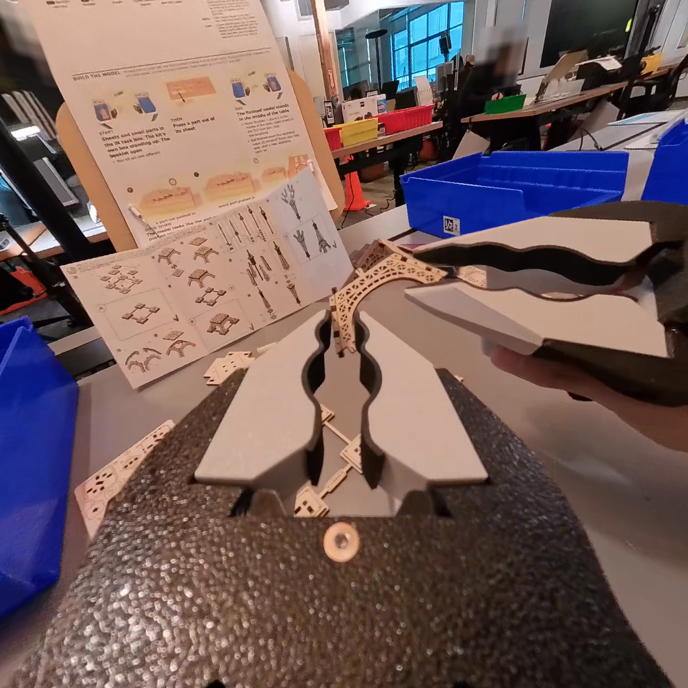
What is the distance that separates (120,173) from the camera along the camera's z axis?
1.236ft

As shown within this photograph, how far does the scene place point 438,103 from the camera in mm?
4149

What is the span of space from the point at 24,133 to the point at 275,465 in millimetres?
1740

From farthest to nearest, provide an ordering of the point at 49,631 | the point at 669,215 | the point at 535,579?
the point at 49,631 → the point at 669,215 → the point at 535,579

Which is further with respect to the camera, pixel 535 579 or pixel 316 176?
pixel 316 176

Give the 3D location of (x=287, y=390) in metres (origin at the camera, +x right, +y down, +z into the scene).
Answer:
(-0.017, 0.014, 0.088)

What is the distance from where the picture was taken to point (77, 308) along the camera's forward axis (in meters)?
1.417

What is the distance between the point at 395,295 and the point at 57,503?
1.368 feet

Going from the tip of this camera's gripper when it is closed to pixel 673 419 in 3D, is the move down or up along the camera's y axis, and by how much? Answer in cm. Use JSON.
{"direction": "down", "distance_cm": 4.9}

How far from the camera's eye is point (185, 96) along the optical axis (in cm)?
39.2

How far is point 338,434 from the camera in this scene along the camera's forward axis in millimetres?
254

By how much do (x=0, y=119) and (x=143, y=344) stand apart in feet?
1.808

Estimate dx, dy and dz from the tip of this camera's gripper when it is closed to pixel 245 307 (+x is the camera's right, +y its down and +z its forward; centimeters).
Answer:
(-14.0, -3.8, 25.6)

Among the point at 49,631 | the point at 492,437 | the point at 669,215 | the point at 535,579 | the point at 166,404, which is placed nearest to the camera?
the point at 535,579

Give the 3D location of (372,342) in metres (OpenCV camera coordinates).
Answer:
(0.011, 0.000, 0.110)

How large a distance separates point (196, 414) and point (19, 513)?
0.777 feet

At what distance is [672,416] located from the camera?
13.1 centimetres

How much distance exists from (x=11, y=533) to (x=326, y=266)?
1.244 feet

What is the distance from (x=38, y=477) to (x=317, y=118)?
0.547 meters

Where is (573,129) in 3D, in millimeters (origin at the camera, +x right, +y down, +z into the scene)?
(2484, -2317, 3124)

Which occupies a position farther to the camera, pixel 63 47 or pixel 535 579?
pixel 63 47

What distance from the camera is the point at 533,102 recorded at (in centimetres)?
286.6

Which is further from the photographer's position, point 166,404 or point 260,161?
point 260,161

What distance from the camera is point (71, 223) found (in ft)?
1.981

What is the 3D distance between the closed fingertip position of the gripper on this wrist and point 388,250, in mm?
47

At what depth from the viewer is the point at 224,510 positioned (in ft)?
0.190

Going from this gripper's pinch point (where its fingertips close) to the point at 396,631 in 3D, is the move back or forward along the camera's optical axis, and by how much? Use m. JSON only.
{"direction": "back", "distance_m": 0.112}
